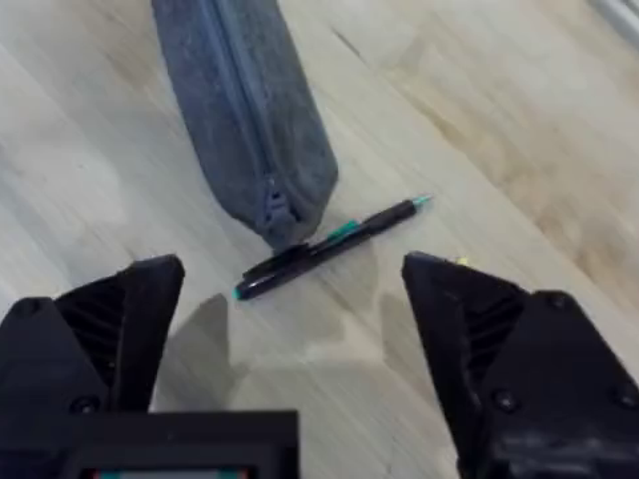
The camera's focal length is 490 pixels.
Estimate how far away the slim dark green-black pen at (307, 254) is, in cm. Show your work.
Physical size ≈ 14.1 cm
Edges: (235, 291), (426, 196)
Size in the image = √((426 - 235)² + (291 - 196)²) = 213 px
Distance = focal length × physical size / size in the image = 490 × 14.1 / 213 = 32.4 cm
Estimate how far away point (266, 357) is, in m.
0.30
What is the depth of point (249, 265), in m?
0.31
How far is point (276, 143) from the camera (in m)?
0.24
